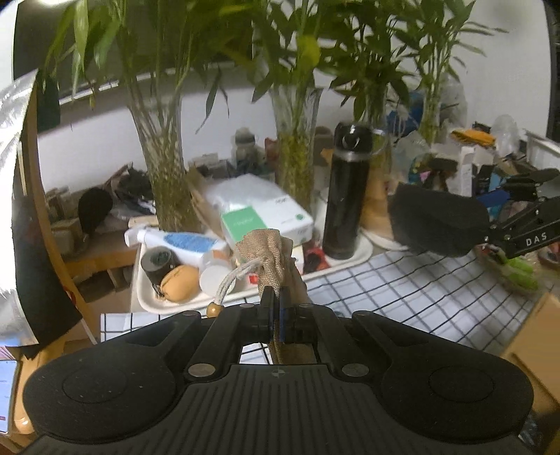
Camera-to-spot at pixel 363,257 range? Answer in a sentence. The z-distance from the camera to the spot at pixel 363,257 is 45.7 cm.
Camera-to-spot at pixel 83,101 range? Answer in a sentence. The z-distance from the camera to the spot at pixel 83,101 is 67.4 cm.
Camera-to-spot at pixel 70,165 range? Answer in a sentence. The z-distance from the camera to the spot at pixel 70,165 is 76.3 cm.
Camera-to-spot at pixel 358,150 range? Answer in a sentence. The z-distance from the camera to the spot at pixel 358,150 is 36.4 cm.
Camera-to-spot at pixel 406,299 range? Answer in a sentence. The z-distance from the camera to the spot at pixel 406,299 is 37.9 cm.
